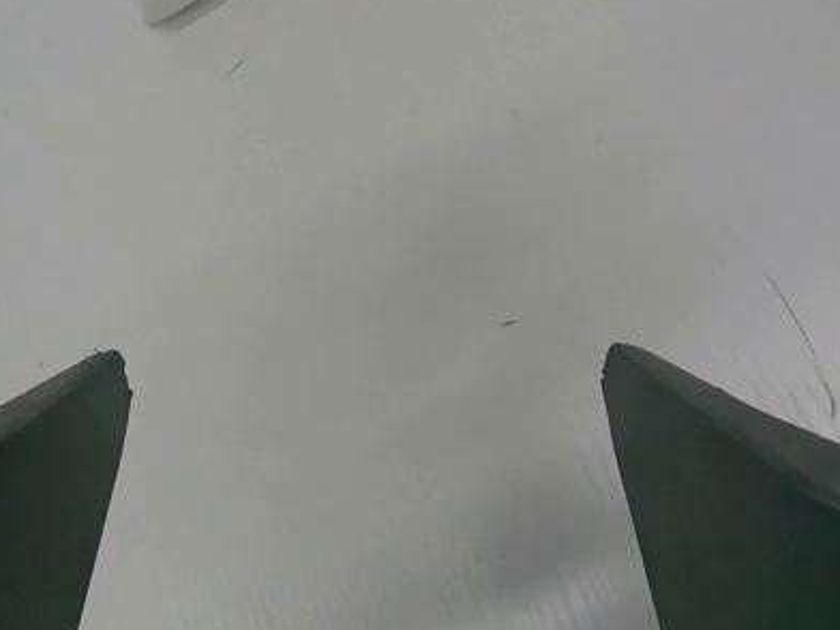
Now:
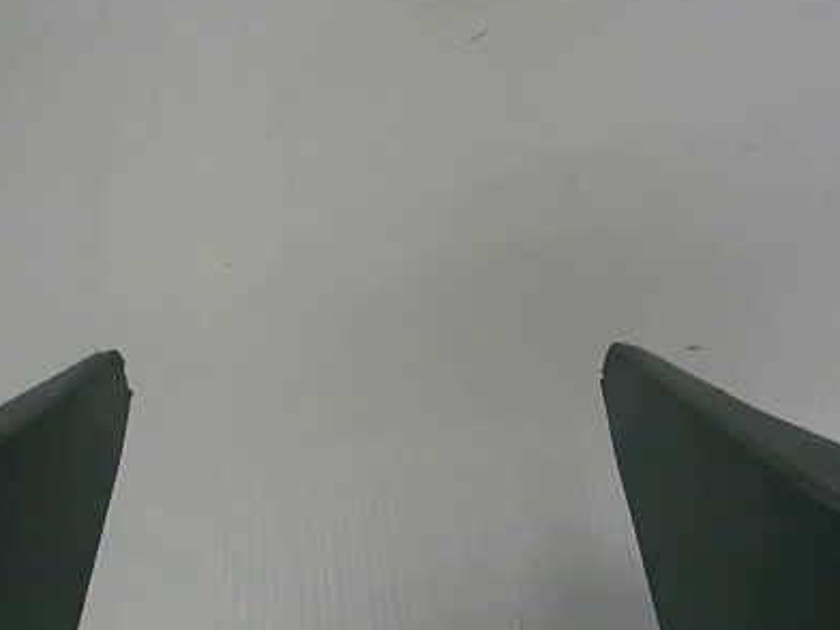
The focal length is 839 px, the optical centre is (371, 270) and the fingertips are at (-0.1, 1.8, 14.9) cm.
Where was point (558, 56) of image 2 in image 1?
[315, 69]
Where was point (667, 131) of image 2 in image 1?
[434, 118]
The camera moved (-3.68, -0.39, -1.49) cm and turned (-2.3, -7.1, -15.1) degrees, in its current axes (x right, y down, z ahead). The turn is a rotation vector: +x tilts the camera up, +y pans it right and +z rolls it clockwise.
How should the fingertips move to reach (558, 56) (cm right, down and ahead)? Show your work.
Same point in image 1: (315, 69)
Lens distortion: small
With the camera's turn undone = (315, 69) rotated by (2.3, 7.1, 15.1) degrees = (477, 39)
Shift in x = 477 − 558 = -81 px
Pixels from centre = 477 − 371 = 106 px
Depth = (focal length × move right − pixels from centre × move ahead) / shift = (839 × (-3.68) − 106 × (-1.49)) / (-81) = (-3087.52 − (-157.94)) / (-81) = -2929.58 / (-81) = 36.2 cm
Right of the camera = (x − centre x) × depth / focal length = (558 − 371) × 36.2 / 839 = 8.1 cm
Down from the camera = (y − centre y) × depth / focal length = (56 − 270) × 36.2 / 839 = -9.2 cm
From the fingertips = (right, down, depth) − fingertips = (8.1, -9.2, 36.2) − (-0.1, 1.8, 14.9) = (8.2, -11.0, 21.3) cm
Between the fingers? no
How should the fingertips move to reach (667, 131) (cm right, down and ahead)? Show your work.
Same point in image 1: (434, 118)
Lens distortion: small
With the camera's turn undone = (434, 118) rotated by (2.3, 7.1, 15.1) degrees = (583, 116)
Shift in x = 583 − 667 = -84 px
Pixels from centre = 583 − 371 = 212 px
Depth = (focal length × move right − pixels from centre × move ahead) / shift = (839 × (-3.68) − 212 × (-1.49)) / (-84) = (-3087.52 − (-315.88)) / (-84) = -2771.64 / (-84) = 33.0 cm
Right of the camera = (x − centre x) × depth / focal length = (667 − 371) × 33.0 / 839 = 11.6 cm
Down from the camera = (y − centre y) × depth / focal length = (131 − 270) × 33.0 / 839 = -5.5 cm
From the fingertips = (right, down, depth) − fingertips = (11.6, -5.5, 33.0) − (-0.1, 1.8, 14.9) = (11.7, -7.3, 18.1) cm
Between the fingers? no
